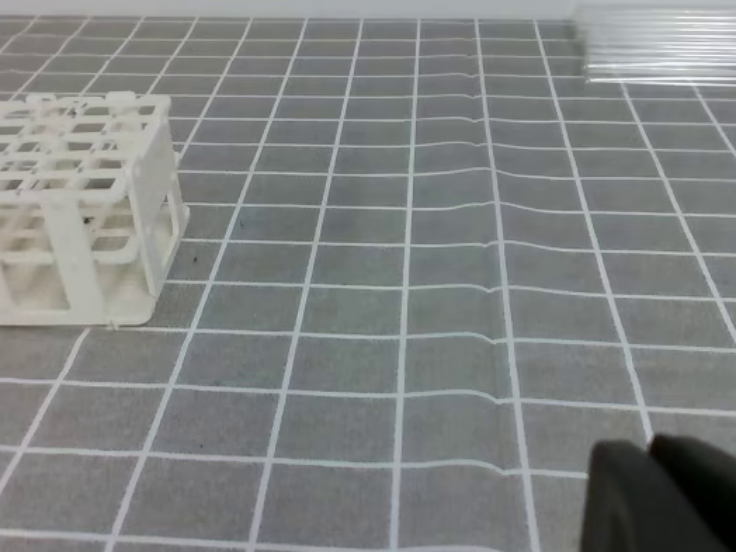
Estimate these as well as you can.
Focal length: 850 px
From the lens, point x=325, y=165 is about 20.2 in away.
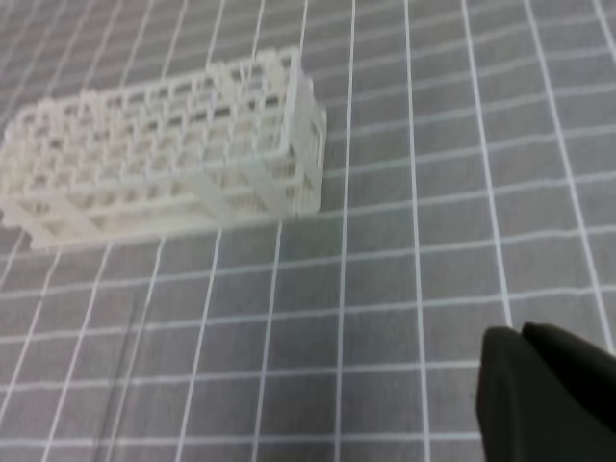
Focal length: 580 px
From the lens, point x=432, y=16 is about 19.3 in away.
